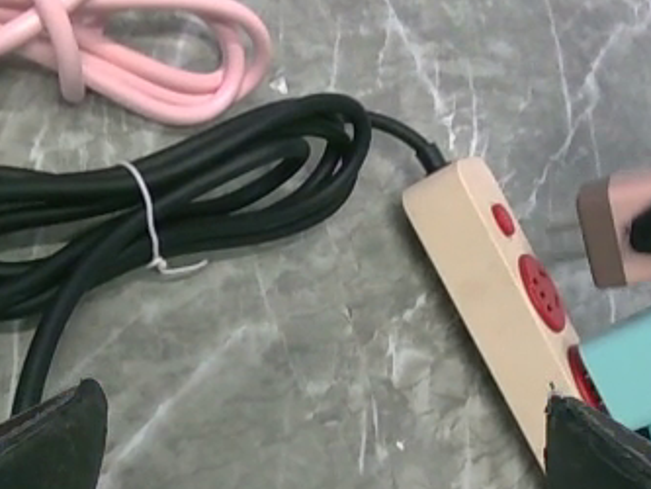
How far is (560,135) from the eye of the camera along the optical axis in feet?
1.43

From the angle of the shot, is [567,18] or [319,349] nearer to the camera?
[319,349]

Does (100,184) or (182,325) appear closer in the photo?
(100,184)

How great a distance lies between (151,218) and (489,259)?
138 millimetres

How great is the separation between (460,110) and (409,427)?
0.17 metres

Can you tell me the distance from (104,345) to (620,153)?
34.3 centimetres

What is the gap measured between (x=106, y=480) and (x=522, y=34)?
0.34 metres

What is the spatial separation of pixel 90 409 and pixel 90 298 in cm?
11.7

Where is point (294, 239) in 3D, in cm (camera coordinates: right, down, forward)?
(-1.2, -0.2, 30.8)

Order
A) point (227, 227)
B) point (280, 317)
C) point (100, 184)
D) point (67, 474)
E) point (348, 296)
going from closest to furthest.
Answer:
point (67, 474) → point (100, 184) → point (227, 227) → point (280, 317) → point (348, 296)

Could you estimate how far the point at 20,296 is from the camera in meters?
0.22

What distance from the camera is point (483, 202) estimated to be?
1.043 feet

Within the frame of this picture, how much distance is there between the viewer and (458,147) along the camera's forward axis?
0.38m

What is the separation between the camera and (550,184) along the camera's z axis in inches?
16.35

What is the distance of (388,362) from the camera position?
311mm

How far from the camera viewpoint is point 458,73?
0.40 meters

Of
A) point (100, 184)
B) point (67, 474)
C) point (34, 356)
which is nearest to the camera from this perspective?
point (67, 474)

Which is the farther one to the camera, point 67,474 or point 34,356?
point 34,356

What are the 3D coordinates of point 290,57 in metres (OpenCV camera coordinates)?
(-0.015, -0.080, 0.342)

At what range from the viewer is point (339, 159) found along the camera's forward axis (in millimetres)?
300

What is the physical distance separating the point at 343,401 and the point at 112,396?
3.52 inches

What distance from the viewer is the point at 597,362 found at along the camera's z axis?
0.980ft

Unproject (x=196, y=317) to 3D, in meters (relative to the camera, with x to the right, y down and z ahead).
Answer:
(-0.046, 0.026, 0.272)
